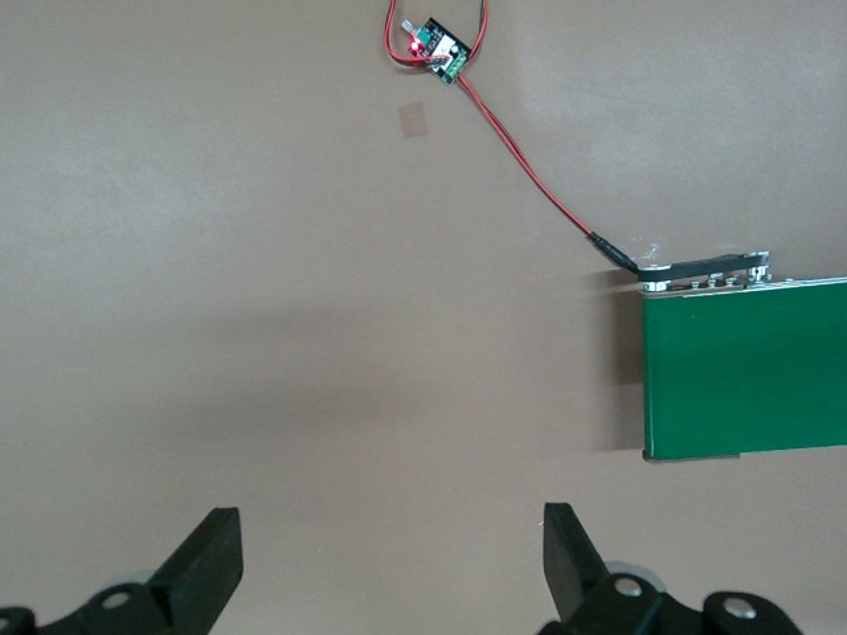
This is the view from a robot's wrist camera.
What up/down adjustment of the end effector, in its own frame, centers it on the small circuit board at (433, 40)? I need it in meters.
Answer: 0.290m up
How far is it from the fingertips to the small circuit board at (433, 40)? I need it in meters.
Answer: roughly 0.432m
